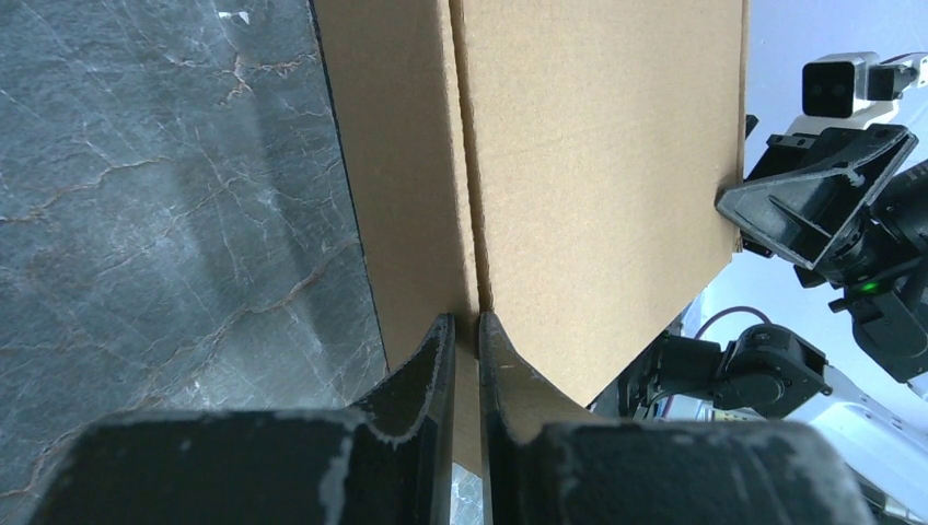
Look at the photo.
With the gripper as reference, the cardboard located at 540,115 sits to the right.
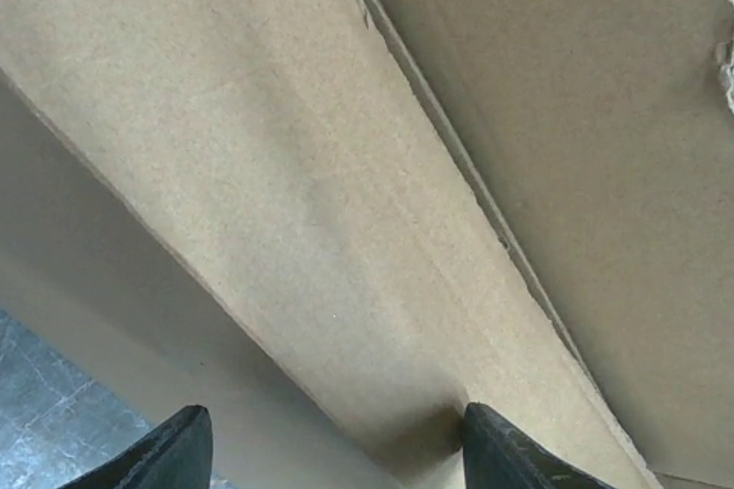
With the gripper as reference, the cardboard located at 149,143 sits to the left.
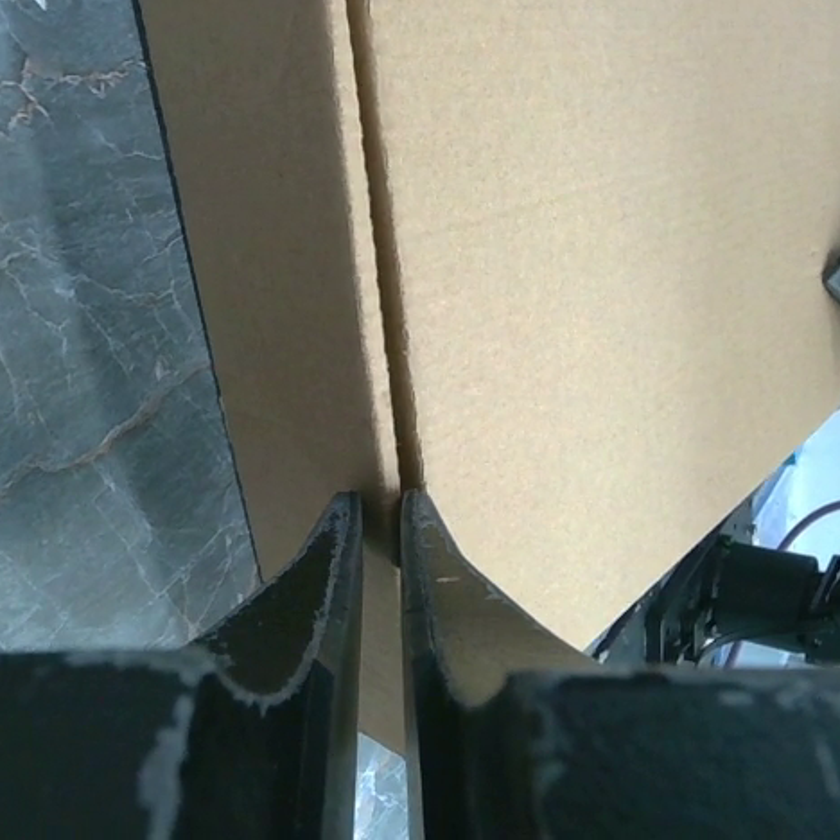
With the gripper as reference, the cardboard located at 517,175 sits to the right.
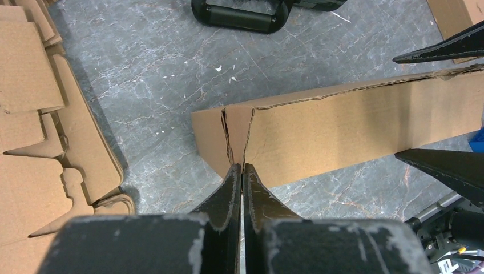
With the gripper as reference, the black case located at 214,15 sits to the left.
